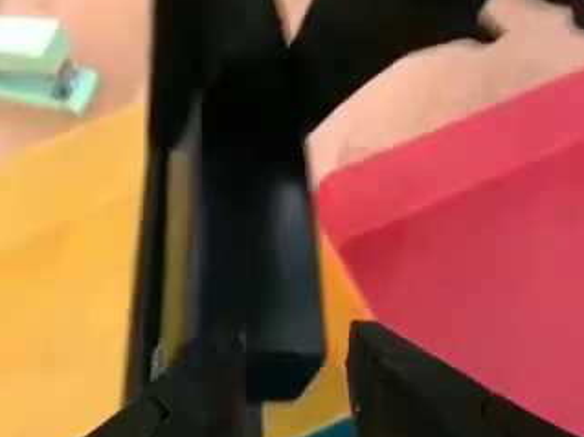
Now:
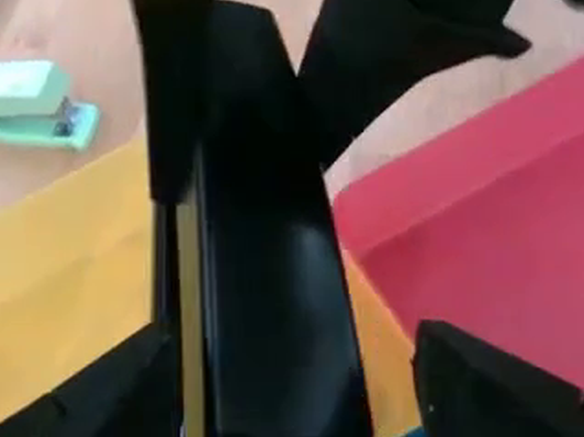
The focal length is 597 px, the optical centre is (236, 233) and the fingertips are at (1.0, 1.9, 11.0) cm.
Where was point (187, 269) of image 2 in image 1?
[176, 216]
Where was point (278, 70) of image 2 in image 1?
[274, 39]
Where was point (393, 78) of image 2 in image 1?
[379, 53]
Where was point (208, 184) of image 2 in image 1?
[204, 135]
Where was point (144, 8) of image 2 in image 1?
out of view
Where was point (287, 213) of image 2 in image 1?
[272, 166]
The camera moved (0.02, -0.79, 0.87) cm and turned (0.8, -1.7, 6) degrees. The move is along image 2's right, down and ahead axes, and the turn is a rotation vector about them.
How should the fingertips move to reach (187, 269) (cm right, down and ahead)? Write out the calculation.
Match in image 1: (176, 216)
Lens distortion: small
Without the rotation = (176, 216) rotated by (-0.8, 1.7, -6) degrees = (193, 230)
Parallax in y = 230 - 269 = -39 px
Pixels from centre = 230 - 233 = -3 px
Depth = (focal length · move down - pixels from centre · move ahead) / parallax = (597 · (-0.79) - (-3) · 0.87) / (-39) = (-471.63 - (-2.61)) / (-39) = -469.02 / (-39) = 12.0 cm
Right of the camera = (x - centre x) · depth / focal length = (187 - 236) · 12.0 / 597 = -1.0 cm
Down from the camera = (y - centre y) · depth / focal length = (269 - 233) · 12.0 / 597 = 0.7 cm
From the fingertips = (right, down, depth) - fingertips = (-1.0, 0.7, 12.0) - (1.0, 1.9, 11.0) = (-2.0, -1.2, 1.0) cm
Would the fingertips close on that exact spot? maybe
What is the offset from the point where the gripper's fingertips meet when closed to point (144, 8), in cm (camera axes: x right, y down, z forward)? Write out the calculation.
Match in image 1: out of view, so can't triangulate
Estimated depth ≈ 11.6 cm
Right of the camera = (x - centre x) · depth / focal length = (144 - 236) · 11.6 / 597 = -1.8 cm
Down from the camera = (y - centre y) · depth / focal length = (8 - 233) · 11.6 / 597 = -4.4 cm
From the fingertips = (right, down, depth) - fingertips = (-1.8, -4.4, 11.6) - (1.0, 1.9, 11.0) = (-2.8, -6.3, 0.6) cm
Would the fingertips close on that exact spot? no
